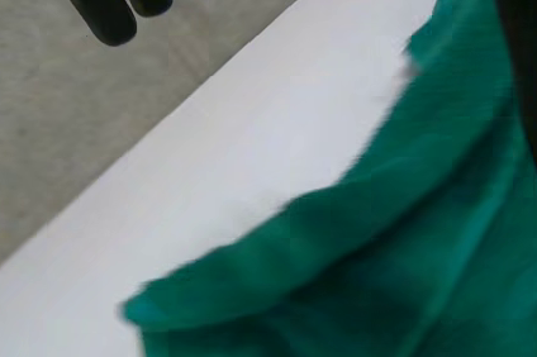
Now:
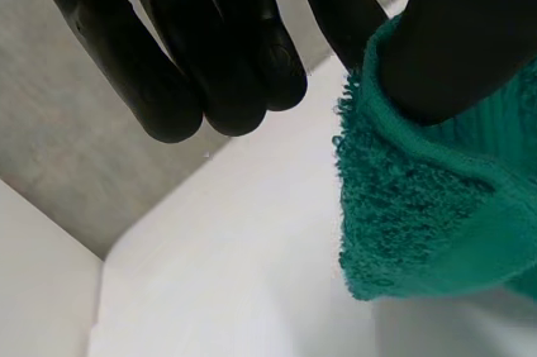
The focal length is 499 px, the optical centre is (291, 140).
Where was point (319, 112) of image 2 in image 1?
[112, 221]
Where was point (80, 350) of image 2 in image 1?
out of view
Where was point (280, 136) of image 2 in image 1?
[66, 253]
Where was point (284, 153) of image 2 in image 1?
[66, 279]
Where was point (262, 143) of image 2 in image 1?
[45, 263]
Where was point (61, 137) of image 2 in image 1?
out of view
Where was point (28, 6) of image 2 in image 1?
out of view
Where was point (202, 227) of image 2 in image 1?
out of view
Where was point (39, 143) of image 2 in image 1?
out of view
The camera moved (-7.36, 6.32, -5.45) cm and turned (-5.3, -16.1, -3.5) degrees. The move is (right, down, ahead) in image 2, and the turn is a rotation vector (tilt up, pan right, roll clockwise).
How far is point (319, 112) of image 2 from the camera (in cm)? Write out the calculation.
In image 1: (112, 221)
Lens distortion: small
With the camera's turn undone = (112, 221) rotated by (5.3, 16.1, 3.5) degrees = (257, 164)
Parallax in x = 257 - 319 = -62 px
Pixels from centre = 257 - 291 = -34 px
Depth = (focal length × move right - pixels from centre × move ahead) / parallax = (499 × (-7.36) - (-34) × (-5.45)) / (-62) = (-3672.64 - 185.3) / (-62) = -3857.94 / (-62) = 62.2 cm
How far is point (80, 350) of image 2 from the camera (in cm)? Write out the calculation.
In image 1: out of view, so can't triangulate
Estimated depth ≈ 50.9 cm
